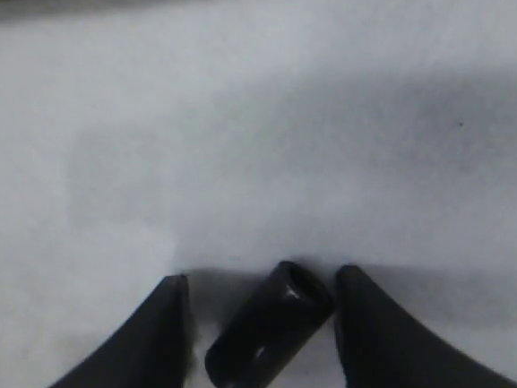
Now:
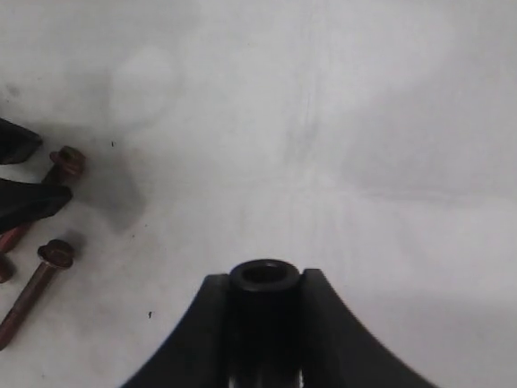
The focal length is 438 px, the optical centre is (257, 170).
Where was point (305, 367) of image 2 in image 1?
on the gripper
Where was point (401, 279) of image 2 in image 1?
out of view
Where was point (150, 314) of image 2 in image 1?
out of view
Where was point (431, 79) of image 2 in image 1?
out of view
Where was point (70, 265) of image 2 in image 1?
out of view
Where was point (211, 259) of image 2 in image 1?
out of view
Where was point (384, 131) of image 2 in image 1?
out of view
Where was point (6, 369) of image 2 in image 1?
out of view
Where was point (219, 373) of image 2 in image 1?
on the gripper
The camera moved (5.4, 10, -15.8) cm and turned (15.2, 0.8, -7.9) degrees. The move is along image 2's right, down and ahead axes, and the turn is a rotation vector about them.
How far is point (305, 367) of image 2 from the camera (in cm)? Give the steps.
In image 1: it moves with the camera, so can't triangulate
Depth ~ 9.7 cm
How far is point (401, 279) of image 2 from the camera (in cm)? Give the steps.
In image 1: out of view, so can't triangulate
Depth ~ 23.4 cm
